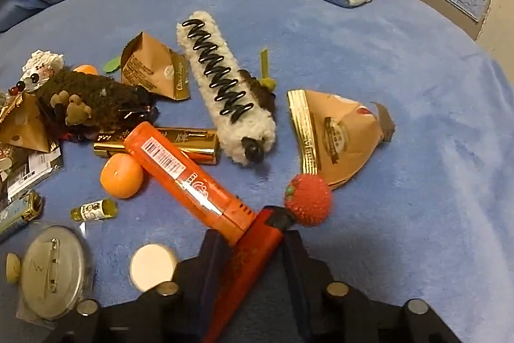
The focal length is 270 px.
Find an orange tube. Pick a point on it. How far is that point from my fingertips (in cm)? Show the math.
Where the fingertips would meet: at (253, 239), depth ≈ 12.9 cm
Orange tube: at (220, 210), depth ≈ 12.5 cm
Forward = object depth − fingertip depth = 12.5 − 12.9 = -0.4 cm
Right of the fingertips ≈ -1.5 cm
Down from the fingertips ≈ -1.5 cm
Total distance = √(forward² + right² + down²) = √((-0.4)² + (-1.5)² + (-1.5)²) = 2.2 cm
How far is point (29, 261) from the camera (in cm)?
11.0
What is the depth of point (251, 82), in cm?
15.3
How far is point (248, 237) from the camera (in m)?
0.12
